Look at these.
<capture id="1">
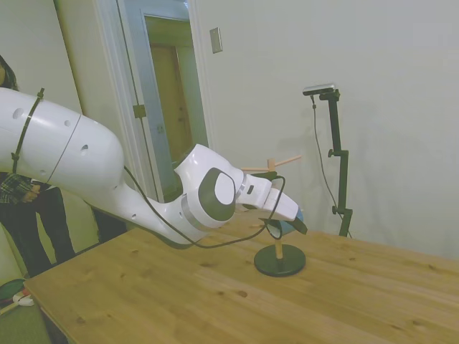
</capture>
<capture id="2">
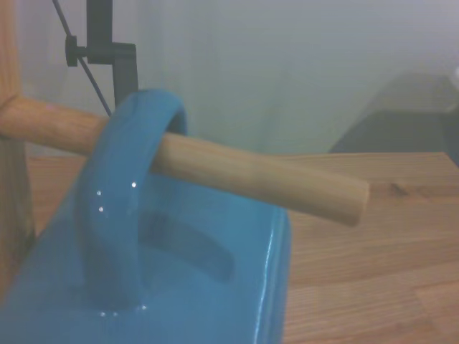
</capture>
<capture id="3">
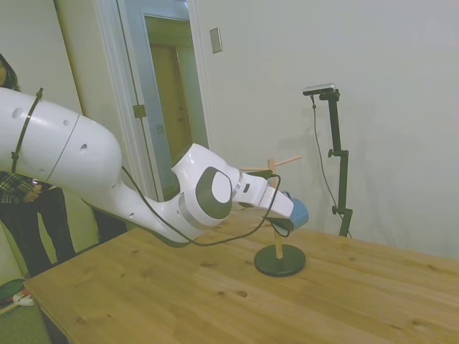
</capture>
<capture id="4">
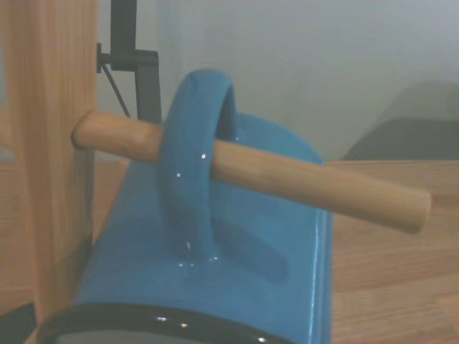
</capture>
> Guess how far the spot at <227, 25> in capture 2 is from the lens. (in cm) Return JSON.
{"result_cm": 66.1}
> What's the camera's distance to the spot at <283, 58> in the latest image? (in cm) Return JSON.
{"result_cm": 72.0}
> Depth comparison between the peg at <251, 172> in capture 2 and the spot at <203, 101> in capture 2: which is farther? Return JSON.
{"result": "spot at <203, 101> in capture 2"}
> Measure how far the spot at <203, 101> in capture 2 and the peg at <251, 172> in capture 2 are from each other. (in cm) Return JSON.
{"result_cm": 67.5}
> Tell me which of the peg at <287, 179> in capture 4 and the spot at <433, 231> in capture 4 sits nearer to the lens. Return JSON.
{"result": "peg at <287, 179> in capture 4"}
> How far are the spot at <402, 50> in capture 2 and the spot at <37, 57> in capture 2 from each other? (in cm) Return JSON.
{"result_cm": 60.2}
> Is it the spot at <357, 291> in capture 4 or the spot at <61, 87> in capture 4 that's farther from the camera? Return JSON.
{"result": "spot at <357, 291> in capture 4"}
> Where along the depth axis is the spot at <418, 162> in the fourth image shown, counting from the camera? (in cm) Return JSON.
{"result_cm": 54.0}
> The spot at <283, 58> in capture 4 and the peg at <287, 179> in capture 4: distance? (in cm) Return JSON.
{"result_cm": 65.7}
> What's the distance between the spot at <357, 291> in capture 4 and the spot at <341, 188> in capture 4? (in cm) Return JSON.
{"result_cm": 31.1}
